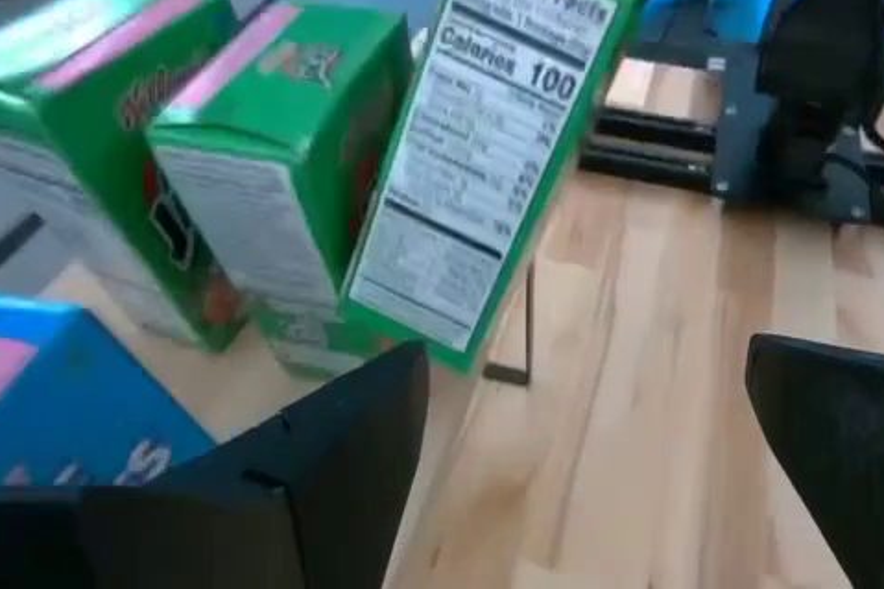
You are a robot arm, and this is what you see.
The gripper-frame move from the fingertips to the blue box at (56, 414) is 95 mm to the left, 6 mm down and 7 mm back.
